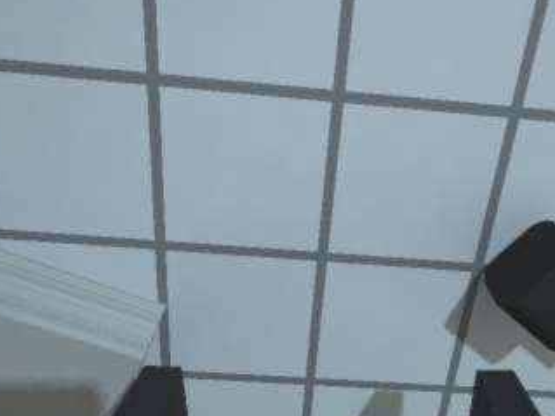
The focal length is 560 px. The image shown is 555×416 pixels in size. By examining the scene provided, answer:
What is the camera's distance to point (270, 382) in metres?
0.19

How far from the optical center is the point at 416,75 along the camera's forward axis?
14.4cm

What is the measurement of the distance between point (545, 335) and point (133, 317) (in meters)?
0.12

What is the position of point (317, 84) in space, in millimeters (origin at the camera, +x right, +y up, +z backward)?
(11, 32, -147)

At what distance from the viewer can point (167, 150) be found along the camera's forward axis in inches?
6.17

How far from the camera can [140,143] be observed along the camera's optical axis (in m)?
0.16

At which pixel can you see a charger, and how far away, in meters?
(554, 288), 0.139 meters

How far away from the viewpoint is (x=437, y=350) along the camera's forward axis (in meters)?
0.18

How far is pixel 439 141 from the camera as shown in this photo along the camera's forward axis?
151 millimetres

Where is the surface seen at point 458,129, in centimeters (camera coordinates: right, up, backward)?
(4.9, 2.1, -14.9)

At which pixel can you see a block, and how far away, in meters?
(7, 338), 0.151 meters

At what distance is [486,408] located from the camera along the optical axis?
122 millimetres

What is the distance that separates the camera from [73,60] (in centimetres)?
14.9
